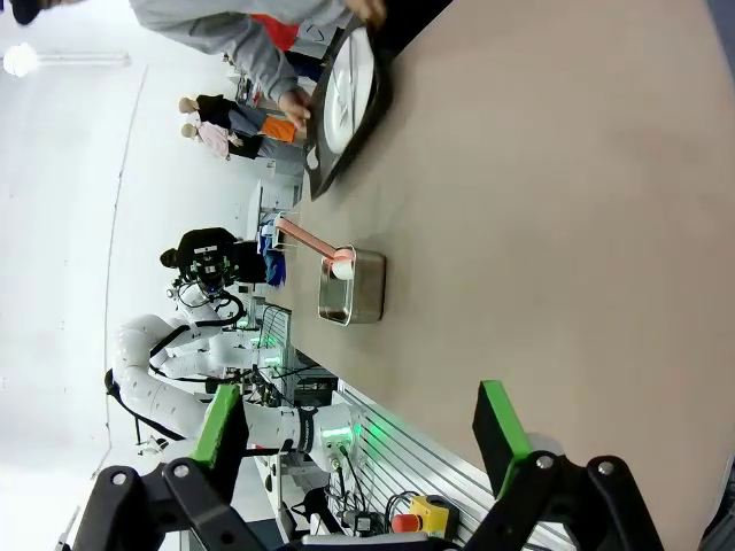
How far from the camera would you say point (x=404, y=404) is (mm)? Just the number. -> 550
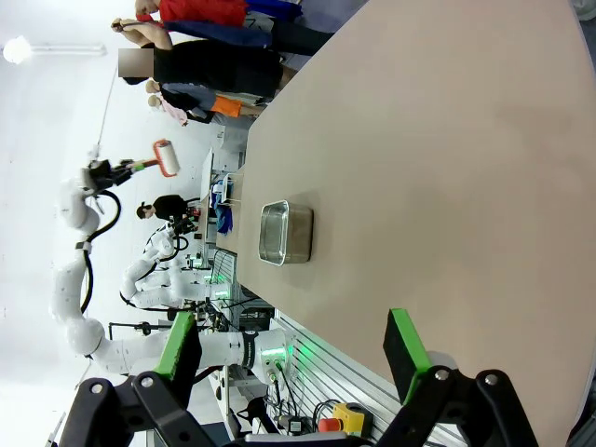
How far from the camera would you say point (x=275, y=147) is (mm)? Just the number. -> 926
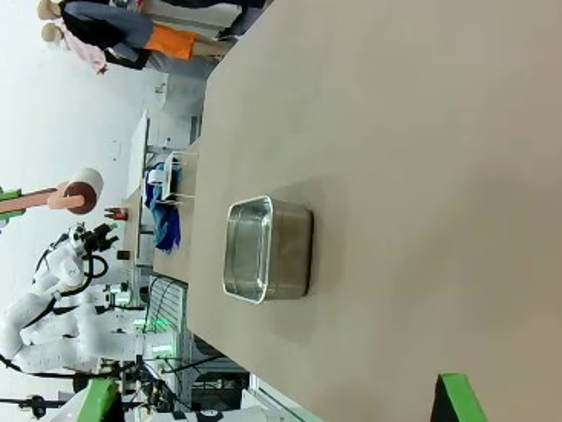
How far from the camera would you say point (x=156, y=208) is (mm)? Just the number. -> 2681
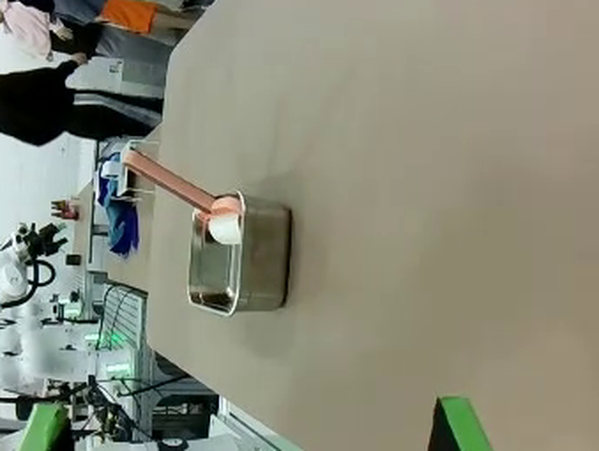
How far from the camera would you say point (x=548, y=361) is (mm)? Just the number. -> 330
